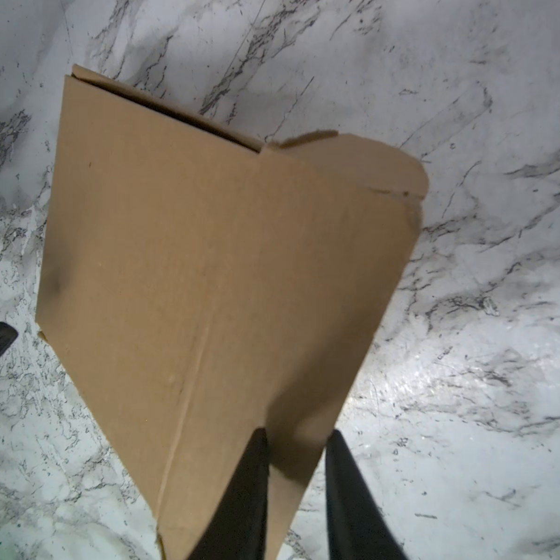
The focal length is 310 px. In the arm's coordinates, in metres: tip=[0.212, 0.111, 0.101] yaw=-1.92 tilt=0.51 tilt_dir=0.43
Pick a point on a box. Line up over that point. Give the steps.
Box: at (203, 267)
Spot straight below the gripper: (302, 450)
Offset right in the picture: about -0.039 m
Offset up in the picture: about 0.051 m
Picture right, in the arm's axes = (cos(yaw), sin(yaw)) = (cos(-1.92), sin(-1.92)) = (-0.342, -0.940)
Picture up, in the arm's axes = (-sin(yaw), cos(yaw)) = (0.940, -0.342)
Move = offset right * picture right + offset up * picture up = -0.039 * (-0.342, -0.940) + 0.051 * (0.940, -0.342) = (0.061, 0.019) m
Target = tip + move = (0.212, 0.111) + (0.061, 0.019) = (0.273, 0.130) m
Length of the move = sqrt(0.061^2 + 0.019^2) = 0.064 m
Lined up before the move (within 0.02 m)? 0.064 >= 0.02, so no
